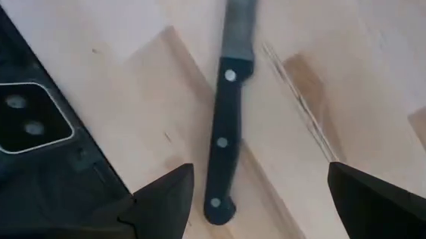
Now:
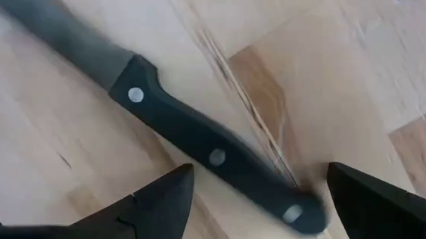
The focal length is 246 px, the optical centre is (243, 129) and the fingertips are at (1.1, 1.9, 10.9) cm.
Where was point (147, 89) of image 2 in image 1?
[240, 77]
